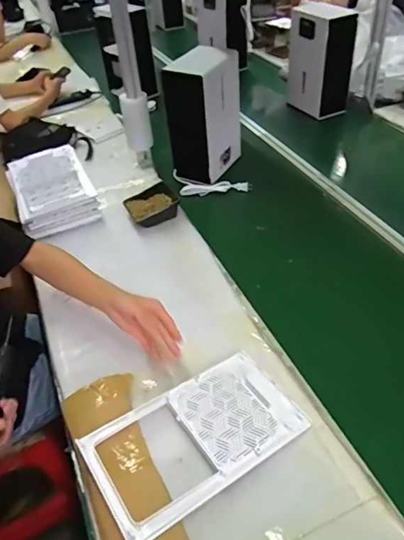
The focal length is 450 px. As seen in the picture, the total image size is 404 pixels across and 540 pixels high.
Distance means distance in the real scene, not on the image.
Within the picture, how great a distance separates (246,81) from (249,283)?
164.0 cm

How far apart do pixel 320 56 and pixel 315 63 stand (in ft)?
0.109

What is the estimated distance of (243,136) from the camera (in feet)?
4.954

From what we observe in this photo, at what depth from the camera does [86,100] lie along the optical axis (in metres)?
2.048

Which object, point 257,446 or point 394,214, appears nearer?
point 257,446

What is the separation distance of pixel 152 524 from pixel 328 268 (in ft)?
2.186

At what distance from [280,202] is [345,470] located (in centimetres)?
78.7

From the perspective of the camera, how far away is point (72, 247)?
1.294m

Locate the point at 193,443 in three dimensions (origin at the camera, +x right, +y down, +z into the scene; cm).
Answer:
(-1.5, 29.7, 78.3)

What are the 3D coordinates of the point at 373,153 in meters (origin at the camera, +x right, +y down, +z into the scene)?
(0.704, -0.476, 1.834)

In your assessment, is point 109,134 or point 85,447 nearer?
point 85,447

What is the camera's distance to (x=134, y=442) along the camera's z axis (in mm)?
778

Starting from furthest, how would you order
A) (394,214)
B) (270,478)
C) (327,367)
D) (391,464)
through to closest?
(394,214), (327,367), (391,464), (270,478)

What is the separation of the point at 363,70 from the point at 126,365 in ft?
4.565

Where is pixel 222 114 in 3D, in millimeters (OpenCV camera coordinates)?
(64, -478, 1381)

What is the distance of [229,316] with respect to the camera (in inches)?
39.91

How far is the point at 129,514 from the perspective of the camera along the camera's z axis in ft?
2.222

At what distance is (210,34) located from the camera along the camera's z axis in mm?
2150

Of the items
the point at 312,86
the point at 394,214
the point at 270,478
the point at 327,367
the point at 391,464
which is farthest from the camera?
the point at 394,214

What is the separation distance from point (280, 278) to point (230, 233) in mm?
257

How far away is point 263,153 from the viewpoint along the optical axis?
1466 mm

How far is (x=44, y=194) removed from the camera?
4.358 ft

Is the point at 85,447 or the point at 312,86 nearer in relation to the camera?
the point at 85,447
